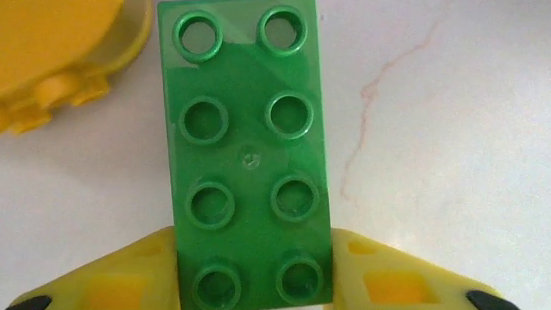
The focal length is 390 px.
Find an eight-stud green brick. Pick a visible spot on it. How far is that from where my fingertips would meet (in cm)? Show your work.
Where the fingertips would meet: at (258, 252), depth ≈ 9.4 cm
Eight-stud green brick: at (241, 64), depth ≈ 7.9 cm
Ahead = object depth − fingertip depth = 7.9 − 9.4 = -1.5 cm
Right of the fingertips ≈ -0.4 cm
Down from the fingertips ≈ -4.3 cm
Straight-line distance = √(ahead² + right² + down²) = √((-1.5)² + (-0.4)² + (-4.3)²) = 4.6 cm
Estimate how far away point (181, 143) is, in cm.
7.8
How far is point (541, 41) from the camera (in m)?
0.112
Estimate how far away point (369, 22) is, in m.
0.108
